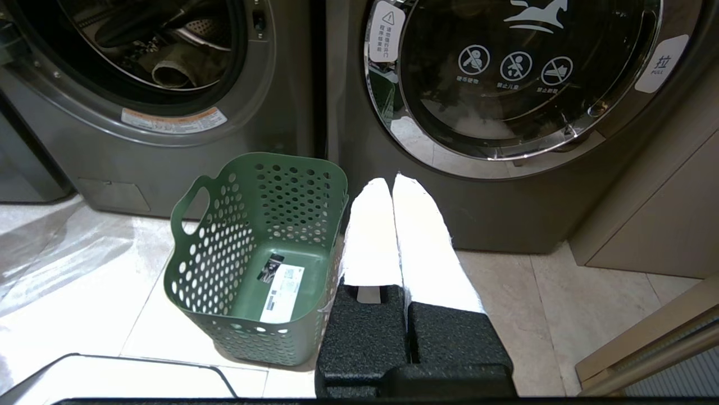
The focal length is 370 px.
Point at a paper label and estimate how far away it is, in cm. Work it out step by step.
Position in the image: (178, 125)
Edge pixels: (122, 121), (227, 120)
Span in pixels = √((227 - 122)² + (121 - 120)²) = 105 px
Physical span ≈ 24.4 cm
Depth = focal length · physical span / span in pixels = 370 · 24.4 / 105 = 86.0 cm
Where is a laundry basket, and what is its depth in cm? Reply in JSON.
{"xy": [250, 277], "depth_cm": 92.9}
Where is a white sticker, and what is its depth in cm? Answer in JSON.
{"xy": [670, 48], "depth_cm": 59.2}
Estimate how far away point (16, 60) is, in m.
0.714
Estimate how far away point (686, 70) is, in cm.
62.6
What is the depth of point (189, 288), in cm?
66.7
